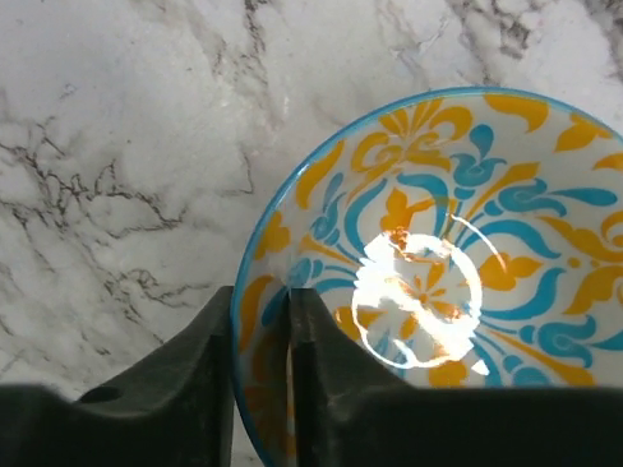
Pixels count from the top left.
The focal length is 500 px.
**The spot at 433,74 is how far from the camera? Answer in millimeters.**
173 mm

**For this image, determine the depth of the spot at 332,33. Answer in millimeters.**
169 mm

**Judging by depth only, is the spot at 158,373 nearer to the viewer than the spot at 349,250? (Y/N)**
Y

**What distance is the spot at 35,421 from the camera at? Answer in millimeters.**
32 mm

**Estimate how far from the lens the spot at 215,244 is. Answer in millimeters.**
171 mm

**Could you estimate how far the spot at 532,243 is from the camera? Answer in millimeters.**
160 mm

